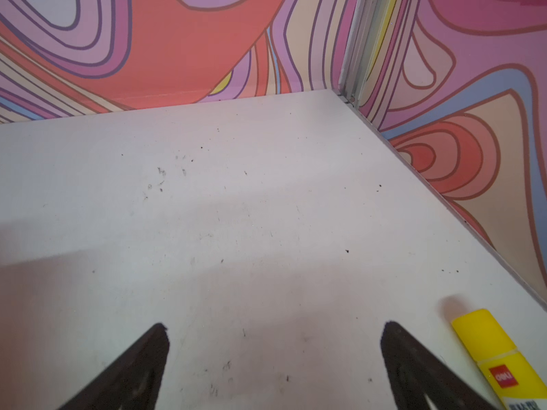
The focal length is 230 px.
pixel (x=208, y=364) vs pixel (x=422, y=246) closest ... pixel (x=208, y=364)
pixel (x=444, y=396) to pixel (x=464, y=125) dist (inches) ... 12.8
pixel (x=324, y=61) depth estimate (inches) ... 17.1
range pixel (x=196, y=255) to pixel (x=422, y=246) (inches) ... 8.5
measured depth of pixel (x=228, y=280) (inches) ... 7.7
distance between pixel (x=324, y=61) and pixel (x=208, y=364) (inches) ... 18.6
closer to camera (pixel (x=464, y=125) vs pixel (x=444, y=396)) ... pixel (x=444, y=396)
